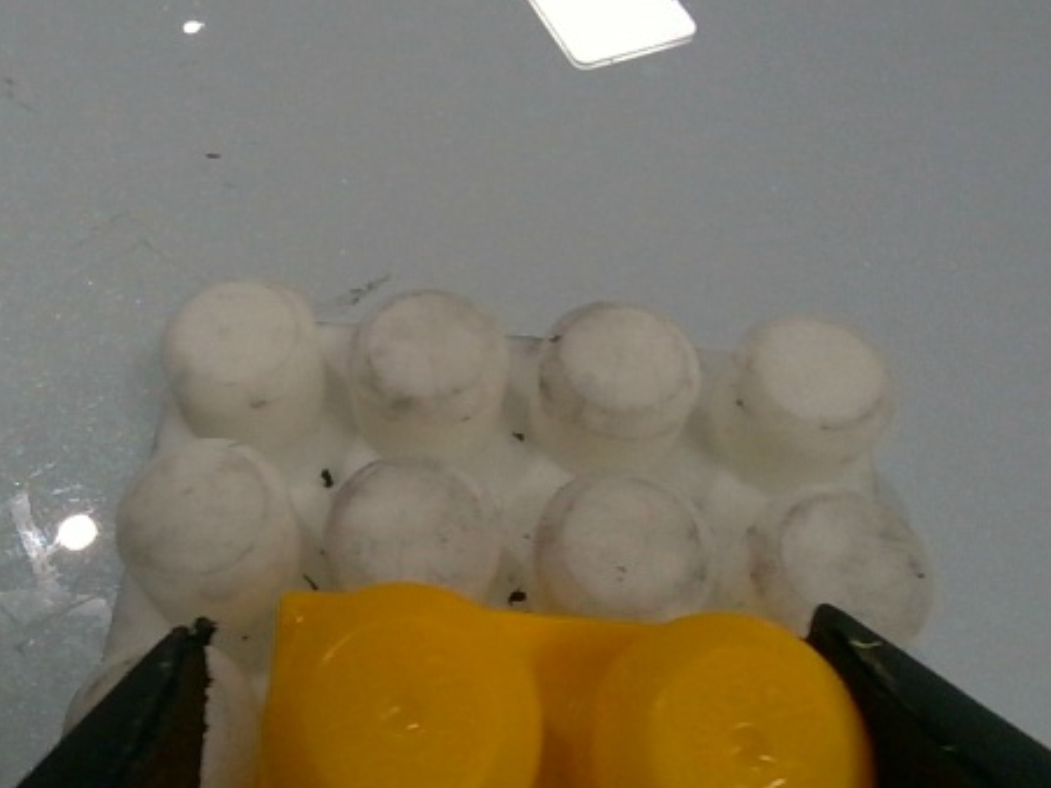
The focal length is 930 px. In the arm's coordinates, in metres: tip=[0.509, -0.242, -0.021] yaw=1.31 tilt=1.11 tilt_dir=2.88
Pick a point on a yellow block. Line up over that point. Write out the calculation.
Yellow block: pixel (558, 754)
Going straight down, the gripper lands at: (477, 615)
Error right in the picture ~ 0.007 m
Error up in the picture ~ -0.016 m
Picture right, in the arm's axes = (cos(yaw), sin(yaw)) = (cos(1.31), sin(1.31)) = (0.258, 0.966)
Picture up, in the arm's axes = (-sin(yaw), cos(yaw)) = (-0.966, 0.258)
Move = error right * picture right + error up * picture up = 0.007 * (0.258, 0.966) + (-0.016) * (-0.966, 0.258) = (0.017, 0.003) m
Target = tip + move = (0.509, -0.242) + (0.017, 0.003) = (0.526, -0.239) m
Distance to move = sqrt(0.017**2 + 0.003**2) = 0.017 m
Lined up to begin with (within 0.02 m)? 0.017 < 0.02, so yes
